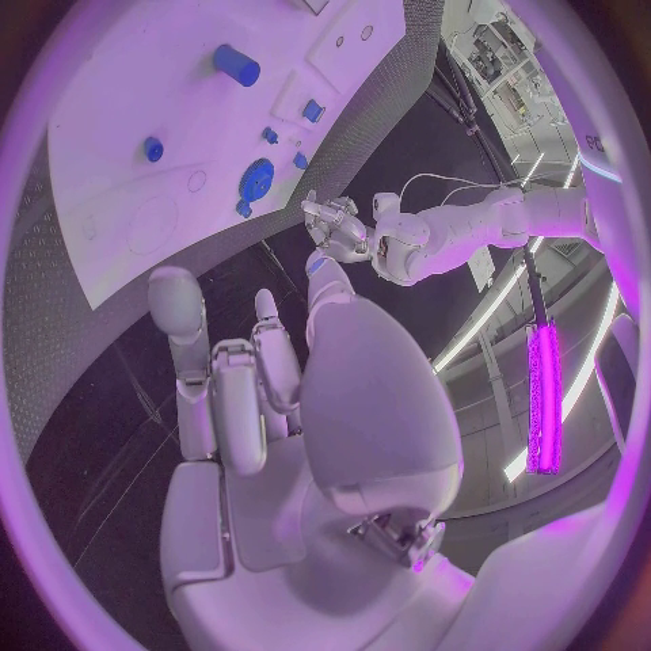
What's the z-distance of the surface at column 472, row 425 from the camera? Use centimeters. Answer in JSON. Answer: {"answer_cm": 198.3}
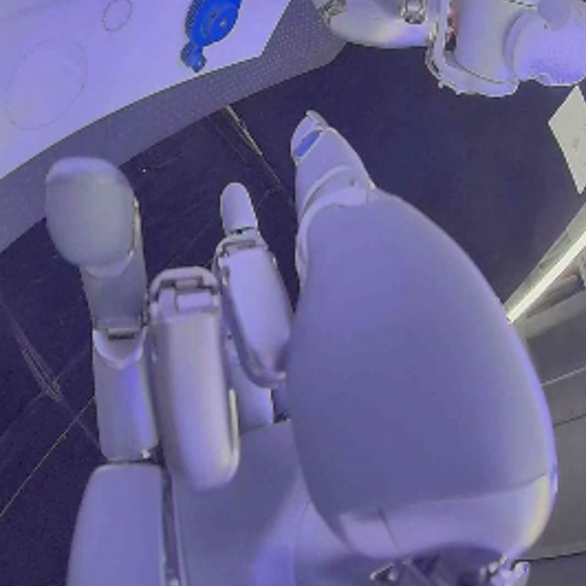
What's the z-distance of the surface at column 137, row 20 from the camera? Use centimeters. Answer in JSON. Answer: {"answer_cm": 17.4}
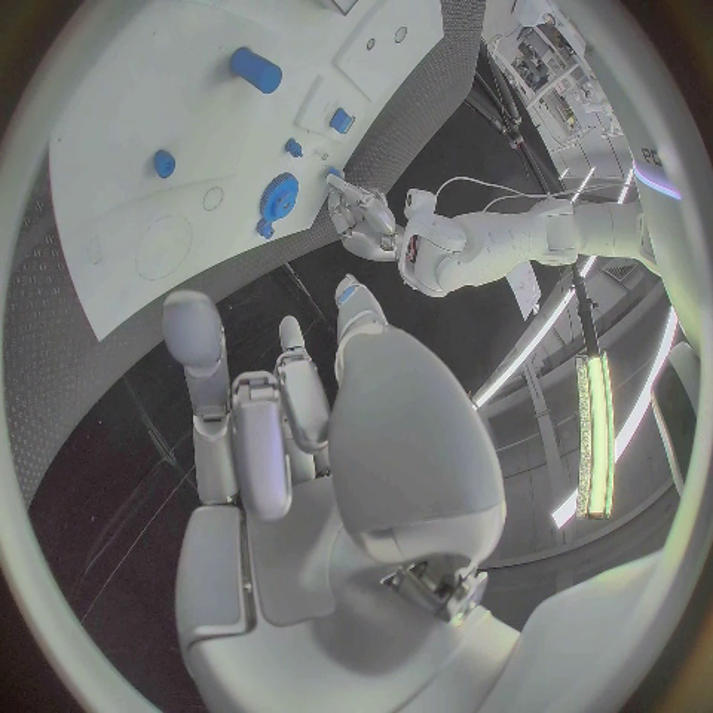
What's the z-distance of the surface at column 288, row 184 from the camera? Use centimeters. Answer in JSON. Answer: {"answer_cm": 22.1}
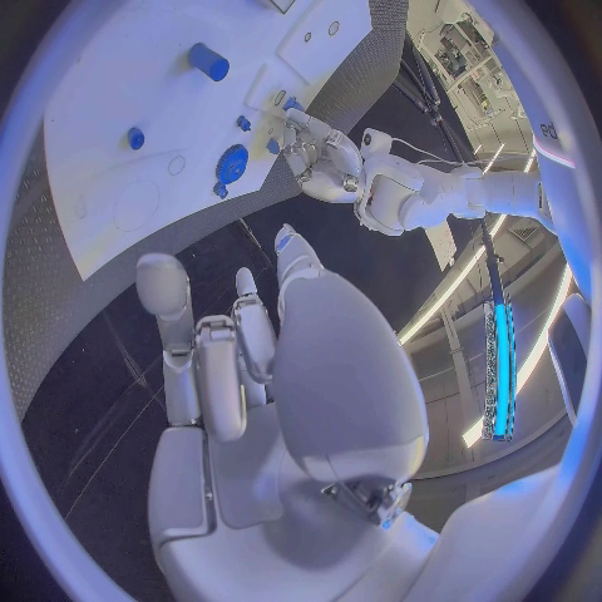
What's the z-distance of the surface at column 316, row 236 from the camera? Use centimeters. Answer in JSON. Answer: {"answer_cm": 107.5}
